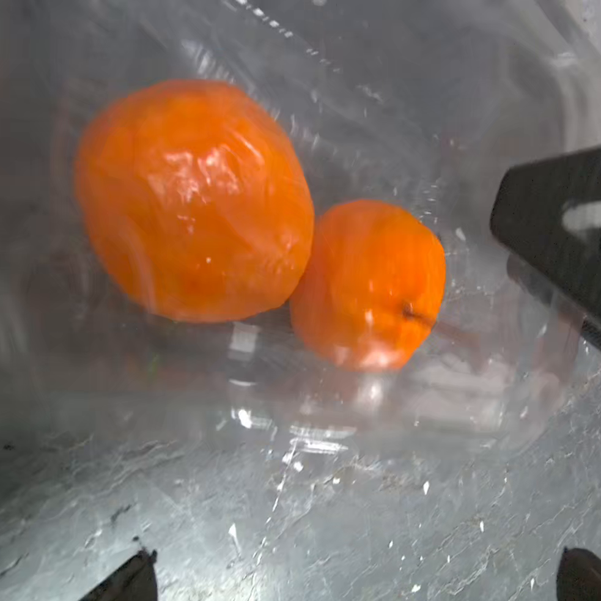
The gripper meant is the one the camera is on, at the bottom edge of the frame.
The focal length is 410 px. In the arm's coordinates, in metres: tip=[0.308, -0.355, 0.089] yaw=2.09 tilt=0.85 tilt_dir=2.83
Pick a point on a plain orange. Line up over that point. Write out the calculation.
Plain orange: pixel (189, 179)
Going straight down, the gripper lands at: (233, 510)
Offset right in the image ≈ -0.035 m
Offset up in the image ≈ 0.086 m
Image right, in the arm's axes = (cos(yaw), sin(yaw)) = (cos(2.09), sin(2.09)) = (-0.496, 0.868)
Image up, in the arm's axes = (-sin(yaw), cos(yaw)) = (-0.868, -0.496)
Move = offset right · image right + offset up · image up = -0.035 · (-0.496, 0.868) + 0.086 · (-0.868, -0.496) = (-0.057, -0.073) m
New position = tip + move = (0.308, -0.355) + (-0.057, -0.073) = (0.251, -0.428) m
Distance to move = √((-0.057)² + (-0.073)²) = 0.093 m
Already lined up (within 0.02 m)? 0.093 ≥ 0.02, so no
